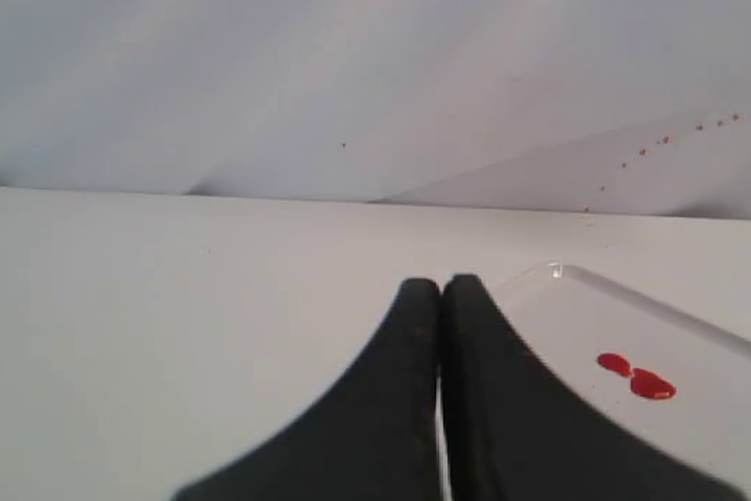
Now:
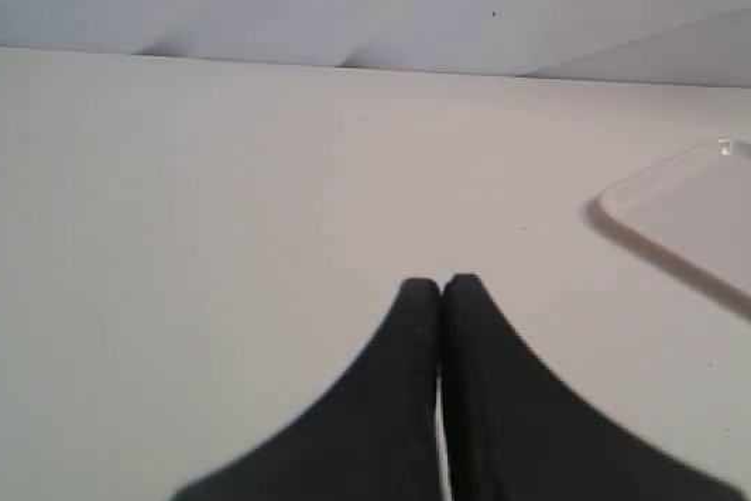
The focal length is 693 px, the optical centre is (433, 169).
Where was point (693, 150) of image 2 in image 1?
[529, 273]
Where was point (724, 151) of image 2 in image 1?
[555, 274]
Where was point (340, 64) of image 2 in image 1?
[188, 191]
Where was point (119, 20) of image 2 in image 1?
out of view
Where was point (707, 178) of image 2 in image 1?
[542, 300]
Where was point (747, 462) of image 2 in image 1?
out of view
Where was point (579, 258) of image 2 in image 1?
hidden
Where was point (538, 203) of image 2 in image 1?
hidden
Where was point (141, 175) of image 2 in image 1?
out of view
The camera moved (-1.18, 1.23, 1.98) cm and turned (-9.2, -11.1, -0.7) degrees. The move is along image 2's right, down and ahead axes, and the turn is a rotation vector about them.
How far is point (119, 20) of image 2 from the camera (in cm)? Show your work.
In image 1: out of view, so can't triangulate
Depth by eye ≈ 67.2 cm
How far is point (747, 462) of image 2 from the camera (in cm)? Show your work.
In image 1: out of view, so can't triangulate
Depth by eye ≈ 32.1 cm
